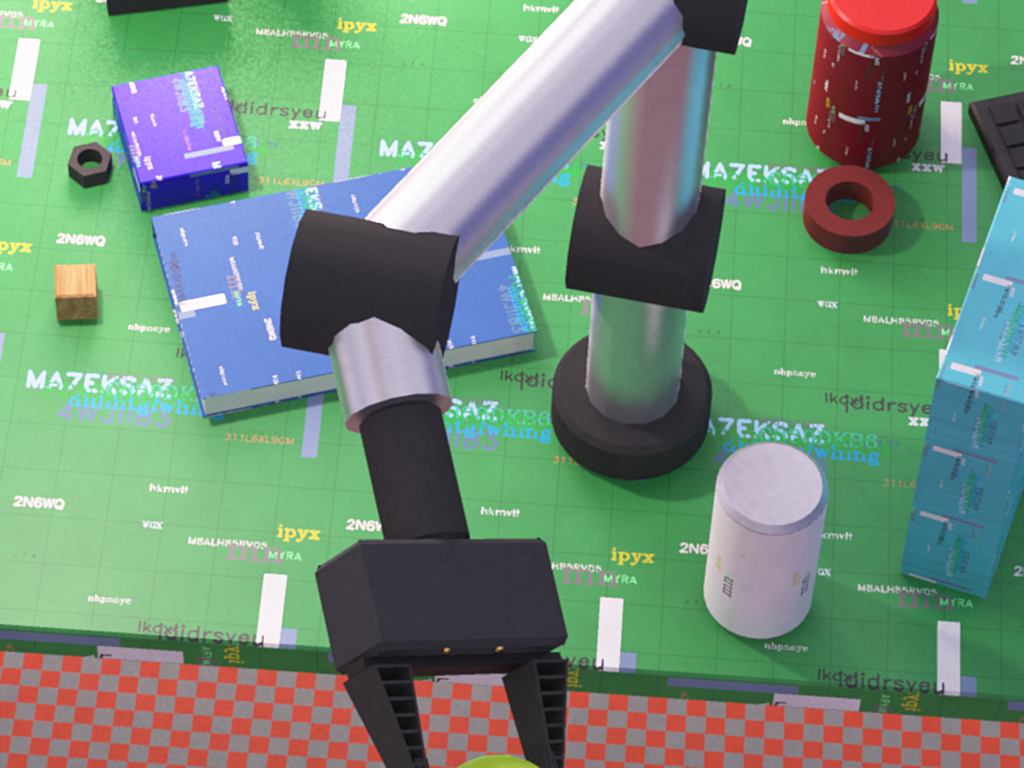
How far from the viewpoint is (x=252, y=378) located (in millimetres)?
2605

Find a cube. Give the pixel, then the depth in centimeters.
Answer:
(76,292), 263.5 centimeters

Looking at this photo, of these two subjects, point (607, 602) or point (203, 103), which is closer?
point (607, 602)

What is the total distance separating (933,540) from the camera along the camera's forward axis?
8.268 ft

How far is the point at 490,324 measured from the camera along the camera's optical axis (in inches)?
103.74

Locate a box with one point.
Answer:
(180, 138)

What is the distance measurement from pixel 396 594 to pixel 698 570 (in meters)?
0.47

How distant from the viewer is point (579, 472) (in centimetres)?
259.6

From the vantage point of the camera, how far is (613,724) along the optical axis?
335.1 cm

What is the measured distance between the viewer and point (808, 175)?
8.988 ft

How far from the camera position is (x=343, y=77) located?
109.35 inches

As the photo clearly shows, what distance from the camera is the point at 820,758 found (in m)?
3.34

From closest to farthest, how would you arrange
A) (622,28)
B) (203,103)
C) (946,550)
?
(622,28) → (946,550) → (203,103)

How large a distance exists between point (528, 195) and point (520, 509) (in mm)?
383

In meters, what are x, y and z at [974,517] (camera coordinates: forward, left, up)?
(2.487, -0.276, -0.080)

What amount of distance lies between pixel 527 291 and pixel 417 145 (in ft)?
0.46

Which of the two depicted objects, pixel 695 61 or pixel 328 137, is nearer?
pixel 695 61

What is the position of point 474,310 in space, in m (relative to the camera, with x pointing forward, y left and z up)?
(2.641, 0.024, 0.047)

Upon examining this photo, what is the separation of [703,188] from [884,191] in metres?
0.28
